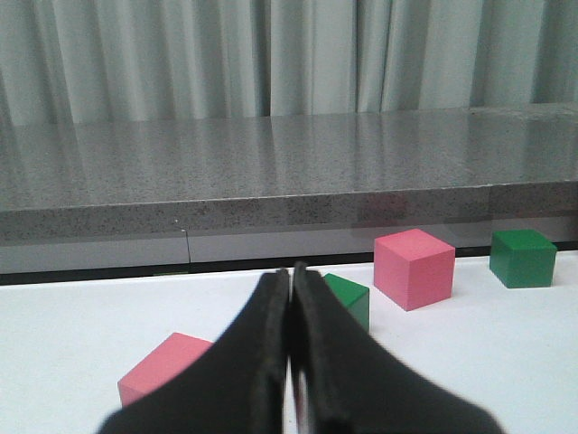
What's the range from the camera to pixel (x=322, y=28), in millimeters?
1071 millimeters.
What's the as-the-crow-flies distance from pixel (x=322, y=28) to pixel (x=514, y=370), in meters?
0.892 meters.
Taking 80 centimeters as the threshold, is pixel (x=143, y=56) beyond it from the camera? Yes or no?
Yes.
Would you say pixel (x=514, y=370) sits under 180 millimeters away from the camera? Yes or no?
No.
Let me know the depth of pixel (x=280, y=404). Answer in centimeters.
7.9 centimeters.
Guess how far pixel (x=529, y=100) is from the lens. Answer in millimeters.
1157 millimeters.
